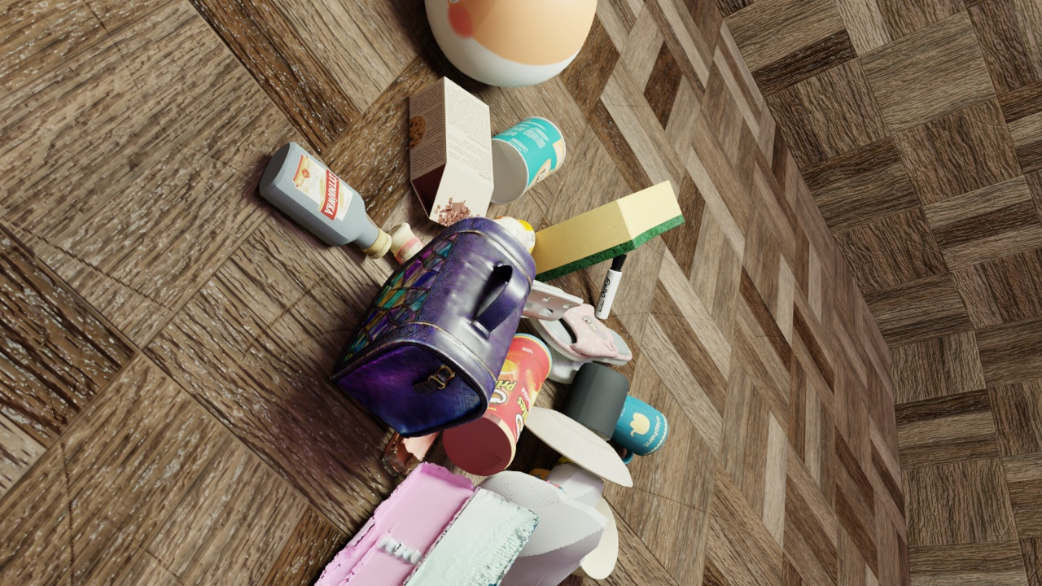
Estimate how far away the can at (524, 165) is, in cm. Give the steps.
Opposite edges: (522, 119), (522, 195)
Real size across the view ~ 11.7 cm
Size in the image = 195 - 119 = 76 px
Focal length ~ 750 px
Depth = focal length * real size / size in the image = 750 * 11.7 / 76 = 115.5 cm
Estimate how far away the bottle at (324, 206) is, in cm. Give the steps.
Opposite edges: (268, 160), (386, 253)
Real size across the view ~ 17.1 cm
Size in the image = sqrt((386 - 268)**2 + (253 - 160)**2) = 150 px
Depth = focal length * real size / size in the image = 750 * 17.1 / 150 = 85.5 cm
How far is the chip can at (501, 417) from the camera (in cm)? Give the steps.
Opposite edges: (546, 346), (457, 467)
Real size across the view ~ 19.1 cm
Size in the image = sqrt((546 - 457)**2 + (467 - 346)**2) = 150 px
Depth = focal length * real size / size in the image = 750 * 19.1 / 150 = 95.5 cm
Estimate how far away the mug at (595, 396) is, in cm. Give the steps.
Opposite edges: (609, 367), (584, 426)
Real size across the view ~ 9.8 cm
Size in the image = sqrt((609 - 584)**2 + (426 - 367)**2) = 64 px
Depth = focal length * real size / size in the image = 750 * 9.8 / 64 = 114.8 cm
